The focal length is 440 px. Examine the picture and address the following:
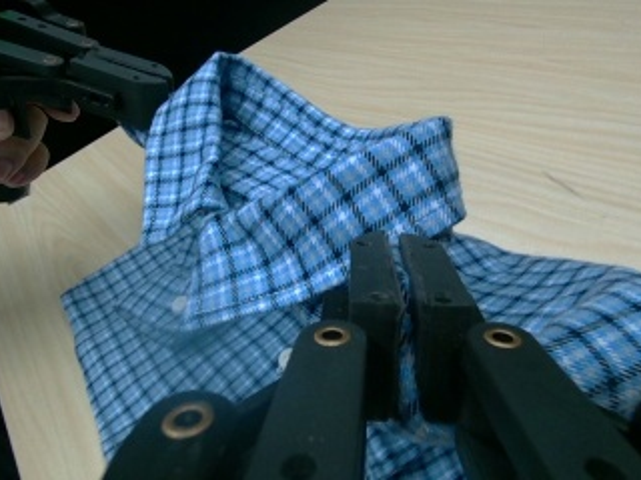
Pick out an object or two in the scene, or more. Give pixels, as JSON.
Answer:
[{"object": "shirt", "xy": [261, 191]}]

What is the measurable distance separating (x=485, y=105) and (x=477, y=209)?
0.114 m

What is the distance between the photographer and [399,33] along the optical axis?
1.524 ft

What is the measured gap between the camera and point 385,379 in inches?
2.96

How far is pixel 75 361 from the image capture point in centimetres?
26.1

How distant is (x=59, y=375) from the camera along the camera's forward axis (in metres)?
0.257

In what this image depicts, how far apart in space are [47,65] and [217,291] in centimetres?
12.5

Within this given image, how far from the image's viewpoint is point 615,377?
0.079m

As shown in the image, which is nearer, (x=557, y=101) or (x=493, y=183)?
(x=493, y=183)

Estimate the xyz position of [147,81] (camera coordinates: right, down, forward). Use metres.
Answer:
(-0.073, -0.068, 0.191)

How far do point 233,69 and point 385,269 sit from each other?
5.32 inches

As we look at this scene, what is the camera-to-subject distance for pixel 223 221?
0.504 feet

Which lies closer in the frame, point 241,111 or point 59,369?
point 241,111

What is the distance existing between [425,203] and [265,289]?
5.6cm

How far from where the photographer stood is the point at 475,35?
1.331ft

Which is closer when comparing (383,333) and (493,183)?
(383,333)

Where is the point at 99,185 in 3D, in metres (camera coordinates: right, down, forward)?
(-0.203, -0.051, 0.417)

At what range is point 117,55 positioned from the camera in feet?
0.671
